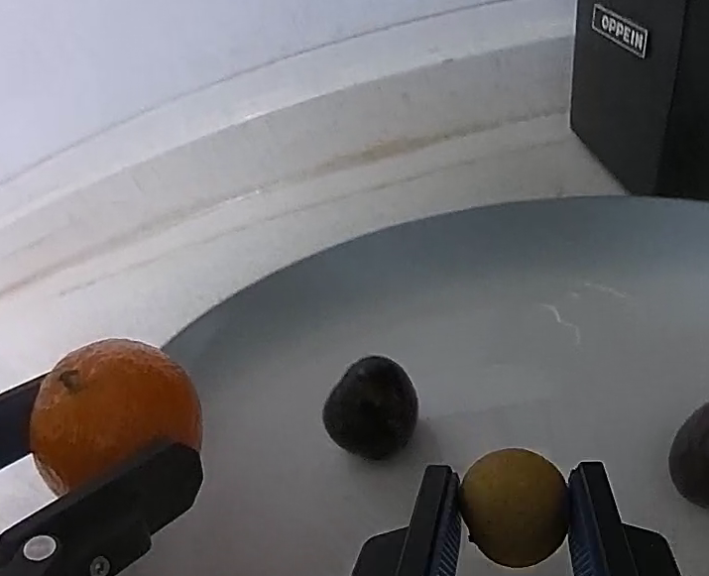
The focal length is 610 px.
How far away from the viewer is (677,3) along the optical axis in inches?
6.42

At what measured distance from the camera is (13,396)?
147 mm

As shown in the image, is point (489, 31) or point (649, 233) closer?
point (649, 233)

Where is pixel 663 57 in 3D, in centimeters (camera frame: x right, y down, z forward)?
(10.1, -8.1, 18.0)

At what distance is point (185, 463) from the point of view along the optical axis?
134mm

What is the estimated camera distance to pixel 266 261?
0.928ft

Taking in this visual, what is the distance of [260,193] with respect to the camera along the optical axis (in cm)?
32.7

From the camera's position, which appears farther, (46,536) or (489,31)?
(489,31)

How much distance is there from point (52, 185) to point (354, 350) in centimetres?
23.5

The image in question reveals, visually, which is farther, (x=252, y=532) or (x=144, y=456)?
(x=252, y=532)

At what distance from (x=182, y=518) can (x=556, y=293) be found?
5.74 inches

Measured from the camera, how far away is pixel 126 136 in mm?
317

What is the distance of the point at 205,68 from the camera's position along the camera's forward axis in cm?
29.8

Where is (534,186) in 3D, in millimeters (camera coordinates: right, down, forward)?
(78, -45, 259)

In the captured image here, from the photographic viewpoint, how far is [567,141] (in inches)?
10.80

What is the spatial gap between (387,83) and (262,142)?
0.233 ft

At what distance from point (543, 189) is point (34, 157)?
287mm
